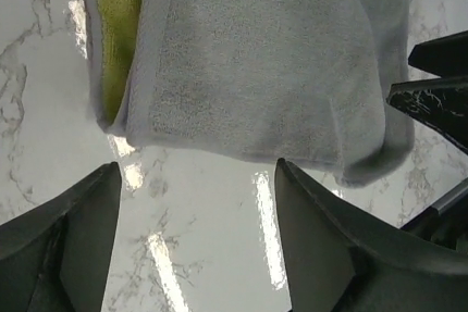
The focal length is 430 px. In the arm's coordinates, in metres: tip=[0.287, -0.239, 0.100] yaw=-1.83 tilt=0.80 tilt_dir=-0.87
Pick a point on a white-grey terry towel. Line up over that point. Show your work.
White-grey terry towel: at (272, 42)
Where the gripper would land: (123, 128)
Error right in the image: about 0.095 m
Error up in the image: about 0.037 m
Image right, in the arm's axes = (cos(yaw), sin(yaw)) = (cos(-1.83), sin(-1.83)) = (-0.256, -0.967)
Image up, in the arm's axes = (-sin(yaw), cos(yaw)) = (0.967, -0.256)
Move = error right * image right + error up * image up = 0.095 * (-0.256, -0.967) + 0.037 * (0.967, -0.256) = (0.011, -0.101) m
Goal = tip + move = (0.287, -0.239) + (0.011, -0.101) = (0.298, -0.340) m
Length of the move = sqrt(0.011^2 + (-0.101)^2) = 0.102 m
Lined up before the move (within 0.02 m)? 0.102 >= 0.02, so no
